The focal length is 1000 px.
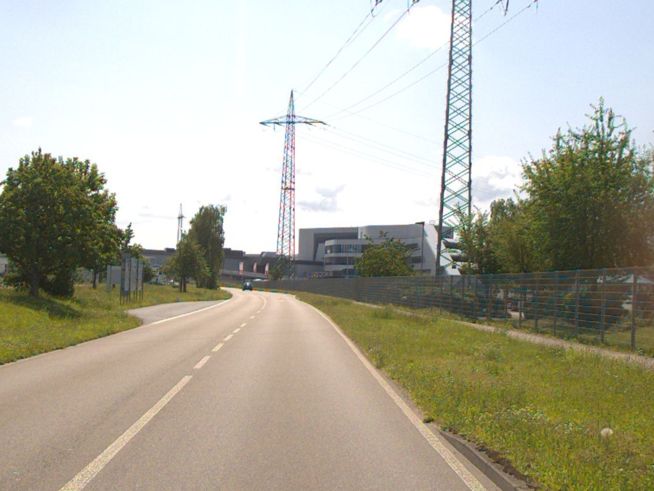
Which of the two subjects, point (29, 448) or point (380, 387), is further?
point (380, 387)

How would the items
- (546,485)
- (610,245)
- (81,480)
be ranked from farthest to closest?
(610,245) > (81,480) > (546,485)

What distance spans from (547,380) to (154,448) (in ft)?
30.8

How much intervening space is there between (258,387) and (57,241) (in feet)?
84.4

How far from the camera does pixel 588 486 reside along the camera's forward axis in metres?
6.89

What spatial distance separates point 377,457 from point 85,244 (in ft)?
104

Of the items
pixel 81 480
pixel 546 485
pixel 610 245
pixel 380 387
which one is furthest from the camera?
pixel 610 245

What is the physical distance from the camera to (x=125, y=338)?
2722cm

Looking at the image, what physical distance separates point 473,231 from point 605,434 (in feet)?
132

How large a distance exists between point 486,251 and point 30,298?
21.8 m

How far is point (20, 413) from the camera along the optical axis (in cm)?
1139

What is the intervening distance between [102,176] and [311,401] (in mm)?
41663

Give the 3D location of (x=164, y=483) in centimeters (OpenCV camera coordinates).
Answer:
(-123, 172, 747)

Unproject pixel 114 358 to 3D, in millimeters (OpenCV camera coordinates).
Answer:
(-4311, 2176, 20068)

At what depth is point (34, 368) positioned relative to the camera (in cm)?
1751

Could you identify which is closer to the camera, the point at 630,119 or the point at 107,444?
the point at 107,444

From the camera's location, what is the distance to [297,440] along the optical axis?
988 centimetres

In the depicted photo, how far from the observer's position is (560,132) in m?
40.3

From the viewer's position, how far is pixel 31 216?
38182 mm

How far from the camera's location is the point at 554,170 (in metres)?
38.9

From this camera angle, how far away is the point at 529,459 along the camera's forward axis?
803 cm

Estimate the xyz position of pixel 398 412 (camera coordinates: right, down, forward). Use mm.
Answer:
(876, 1958, 12290)

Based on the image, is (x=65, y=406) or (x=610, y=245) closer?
(x=65, y=406)
